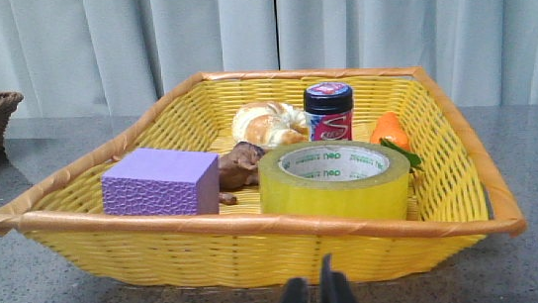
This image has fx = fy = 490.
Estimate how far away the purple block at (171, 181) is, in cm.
32.5
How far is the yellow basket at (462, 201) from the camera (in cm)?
31.0
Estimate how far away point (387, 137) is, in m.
0.460
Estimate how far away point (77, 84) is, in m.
0.786
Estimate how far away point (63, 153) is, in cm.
61.1
